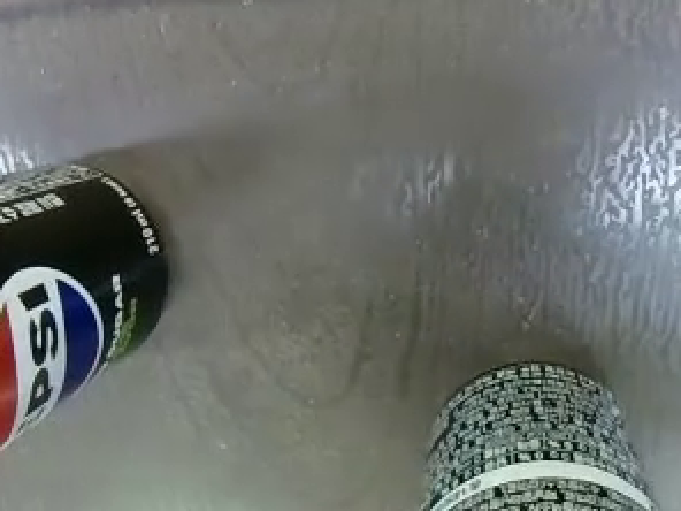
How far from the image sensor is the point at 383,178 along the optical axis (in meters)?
0.193

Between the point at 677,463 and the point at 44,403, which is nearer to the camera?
the point at 44,403

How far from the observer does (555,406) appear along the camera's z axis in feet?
0.560

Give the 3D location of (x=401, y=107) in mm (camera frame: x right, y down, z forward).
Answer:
(13, -34, 188)

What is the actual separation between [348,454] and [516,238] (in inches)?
2.82

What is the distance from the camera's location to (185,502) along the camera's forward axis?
0.739 ft

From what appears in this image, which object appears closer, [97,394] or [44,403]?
[44,403]

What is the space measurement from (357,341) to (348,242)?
0.98 inches

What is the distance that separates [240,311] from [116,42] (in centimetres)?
7.4

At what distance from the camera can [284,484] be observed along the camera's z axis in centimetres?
21.8

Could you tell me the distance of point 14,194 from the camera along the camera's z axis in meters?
0.162

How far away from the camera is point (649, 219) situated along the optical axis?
0.183 m

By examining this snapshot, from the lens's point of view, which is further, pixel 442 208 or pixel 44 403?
pixel 442 208

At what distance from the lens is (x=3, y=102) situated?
0.675ft

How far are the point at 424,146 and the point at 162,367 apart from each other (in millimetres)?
89

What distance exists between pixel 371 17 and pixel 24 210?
0.282 feet

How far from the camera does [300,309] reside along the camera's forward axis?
204 millimetres

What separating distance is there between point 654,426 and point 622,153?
70 mm

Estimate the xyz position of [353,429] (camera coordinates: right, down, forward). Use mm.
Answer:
(3, 44, 210)

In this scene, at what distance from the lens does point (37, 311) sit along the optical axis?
0.143 meters

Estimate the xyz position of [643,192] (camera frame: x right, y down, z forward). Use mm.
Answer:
(69, -16, 182)
